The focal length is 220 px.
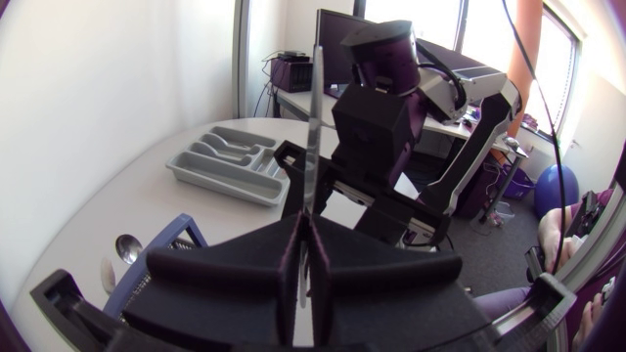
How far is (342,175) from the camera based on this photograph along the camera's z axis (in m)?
0.164

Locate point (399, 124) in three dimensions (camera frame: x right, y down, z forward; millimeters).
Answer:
(58, -21, 124)

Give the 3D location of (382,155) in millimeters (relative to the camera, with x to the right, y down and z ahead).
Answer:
(54, -2, 145)

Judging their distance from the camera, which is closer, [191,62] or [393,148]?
[393,148]

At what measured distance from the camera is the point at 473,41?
1.594m

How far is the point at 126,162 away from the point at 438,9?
272.4cm

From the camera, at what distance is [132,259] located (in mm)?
218

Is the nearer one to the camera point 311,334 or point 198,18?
point 311,334

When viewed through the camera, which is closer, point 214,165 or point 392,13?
point 214,165

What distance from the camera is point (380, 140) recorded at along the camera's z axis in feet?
0.433

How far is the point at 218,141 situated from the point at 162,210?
32.3 centimetres

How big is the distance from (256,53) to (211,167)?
1.165 meters

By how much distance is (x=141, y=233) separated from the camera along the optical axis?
0.411 m

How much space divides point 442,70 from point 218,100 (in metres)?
1.207

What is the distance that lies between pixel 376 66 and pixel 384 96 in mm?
44

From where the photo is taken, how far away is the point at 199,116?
1.037 metres

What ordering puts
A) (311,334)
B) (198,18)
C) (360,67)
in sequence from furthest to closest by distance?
(198,18) → (311,334) → (360,67)

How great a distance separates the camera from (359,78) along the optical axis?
17.4cm

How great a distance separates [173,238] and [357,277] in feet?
0.801

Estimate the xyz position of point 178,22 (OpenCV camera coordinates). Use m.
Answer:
(-0.521, -0.572, 0.682)

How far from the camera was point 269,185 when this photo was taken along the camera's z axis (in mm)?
596

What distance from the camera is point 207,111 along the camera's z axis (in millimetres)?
1102

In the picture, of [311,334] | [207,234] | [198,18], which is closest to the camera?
[311,334]
